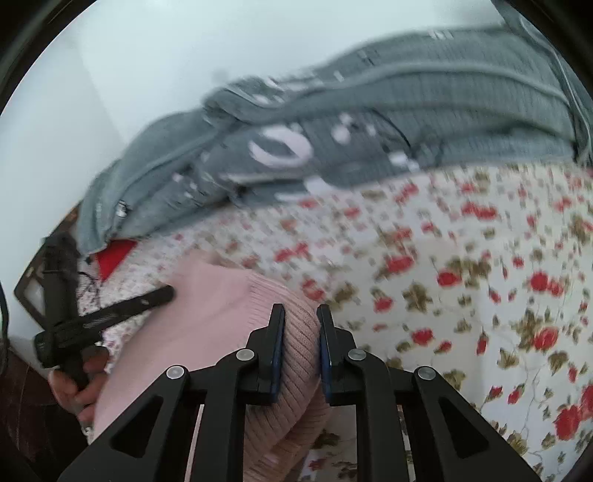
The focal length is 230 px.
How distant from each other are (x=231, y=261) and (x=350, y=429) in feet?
0.855

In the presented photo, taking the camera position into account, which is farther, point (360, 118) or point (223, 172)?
point (223, 172)

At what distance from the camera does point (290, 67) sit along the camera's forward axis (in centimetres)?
47.7

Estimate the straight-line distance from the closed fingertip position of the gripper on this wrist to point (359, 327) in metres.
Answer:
0.049

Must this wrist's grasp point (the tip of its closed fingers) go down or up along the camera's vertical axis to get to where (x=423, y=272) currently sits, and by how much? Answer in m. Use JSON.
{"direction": "up", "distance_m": 0.021}

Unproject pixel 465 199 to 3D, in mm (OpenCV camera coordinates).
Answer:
(172, -56, 189)

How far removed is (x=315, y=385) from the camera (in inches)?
3.57

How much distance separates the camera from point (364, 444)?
0.141ft

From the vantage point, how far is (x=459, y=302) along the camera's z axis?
0.409 feet

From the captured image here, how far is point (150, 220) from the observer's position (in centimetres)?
51.8

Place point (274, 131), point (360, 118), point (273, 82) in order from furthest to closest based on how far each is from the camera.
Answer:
point (273, 82) → point (274, 131) → point (360, 118)

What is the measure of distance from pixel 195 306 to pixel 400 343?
6.74 inches

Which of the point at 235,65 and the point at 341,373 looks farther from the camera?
the point at 235,65

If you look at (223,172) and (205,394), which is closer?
(205,394)

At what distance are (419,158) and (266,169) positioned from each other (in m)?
0.220

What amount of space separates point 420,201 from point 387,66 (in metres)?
0.184

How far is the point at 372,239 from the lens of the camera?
0.216 meters

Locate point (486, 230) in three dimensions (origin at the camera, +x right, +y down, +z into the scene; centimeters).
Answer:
(16.3, -2.0, 15.2)

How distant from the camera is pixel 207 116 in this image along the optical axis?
39.2 cm

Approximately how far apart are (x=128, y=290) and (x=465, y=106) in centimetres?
69.6

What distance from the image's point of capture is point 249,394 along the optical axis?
0.212ft

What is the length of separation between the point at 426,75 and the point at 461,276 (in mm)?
227

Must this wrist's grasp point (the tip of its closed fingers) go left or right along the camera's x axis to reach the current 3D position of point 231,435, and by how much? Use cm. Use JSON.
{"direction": "left", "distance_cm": 1.9}

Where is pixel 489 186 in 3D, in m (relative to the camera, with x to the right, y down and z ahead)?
(0.207, -0.073, 0.180)

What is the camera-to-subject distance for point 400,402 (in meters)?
0.064

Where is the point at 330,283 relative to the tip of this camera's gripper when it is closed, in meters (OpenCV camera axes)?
(0.025, -0.009, 0.072)

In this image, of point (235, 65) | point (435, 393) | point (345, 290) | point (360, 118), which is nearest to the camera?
point (435, 393)
